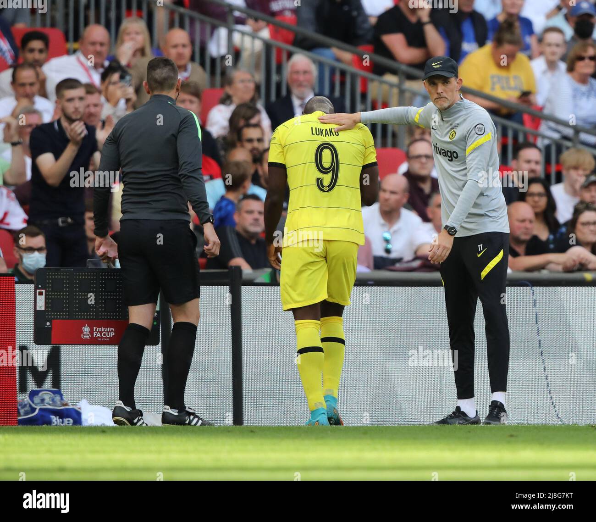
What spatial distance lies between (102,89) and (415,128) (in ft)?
11.7

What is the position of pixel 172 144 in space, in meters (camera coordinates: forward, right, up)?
(6.43, -0.77, 0.72)

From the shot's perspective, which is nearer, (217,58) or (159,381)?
(159,381)

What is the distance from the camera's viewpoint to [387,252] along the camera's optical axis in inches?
420

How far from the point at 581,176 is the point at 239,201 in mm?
4131

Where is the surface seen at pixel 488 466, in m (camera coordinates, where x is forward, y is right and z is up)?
(4.72, 0.86, -0.93)

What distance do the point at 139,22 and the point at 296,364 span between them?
5.11 m

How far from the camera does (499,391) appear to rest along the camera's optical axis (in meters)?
6.62

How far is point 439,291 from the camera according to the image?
8.41 meters

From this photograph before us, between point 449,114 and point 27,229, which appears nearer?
point 449,114

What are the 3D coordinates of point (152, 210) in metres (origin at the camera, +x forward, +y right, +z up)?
(6.39, -0.89, 0.31)

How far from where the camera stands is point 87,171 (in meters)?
10.2

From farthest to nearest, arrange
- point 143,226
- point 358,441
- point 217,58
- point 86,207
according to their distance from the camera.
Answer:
point 217,58 > point 86,207 > point 143,226 > point 358,441

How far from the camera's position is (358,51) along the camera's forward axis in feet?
39.2

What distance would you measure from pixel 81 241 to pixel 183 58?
294cm

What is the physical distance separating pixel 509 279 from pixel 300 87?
4015mm

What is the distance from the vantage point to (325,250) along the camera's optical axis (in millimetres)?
6648

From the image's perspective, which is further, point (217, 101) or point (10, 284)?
point (217, 101)

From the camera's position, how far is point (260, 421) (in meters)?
8.09

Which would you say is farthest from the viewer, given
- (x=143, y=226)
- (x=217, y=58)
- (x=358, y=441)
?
(x=217, y=58)

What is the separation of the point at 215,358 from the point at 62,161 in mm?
2924

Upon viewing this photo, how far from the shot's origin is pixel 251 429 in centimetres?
621
